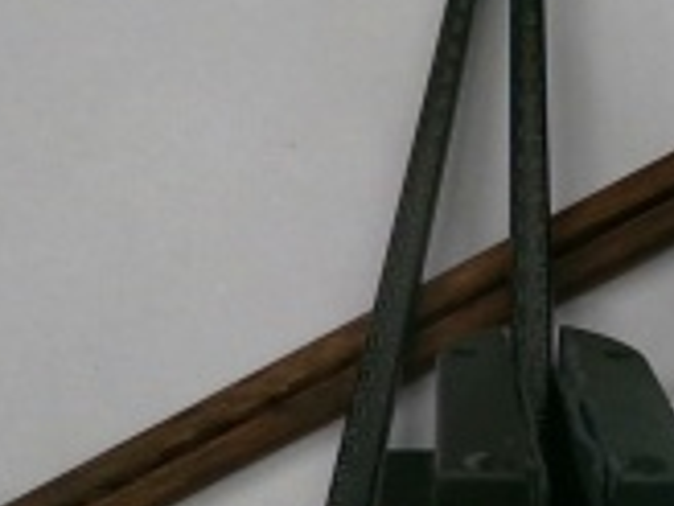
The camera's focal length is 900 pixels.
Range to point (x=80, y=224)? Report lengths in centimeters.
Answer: 14.5 cm
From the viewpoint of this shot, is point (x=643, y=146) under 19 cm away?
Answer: Yes
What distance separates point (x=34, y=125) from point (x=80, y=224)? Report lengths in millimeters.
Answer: 23 mm
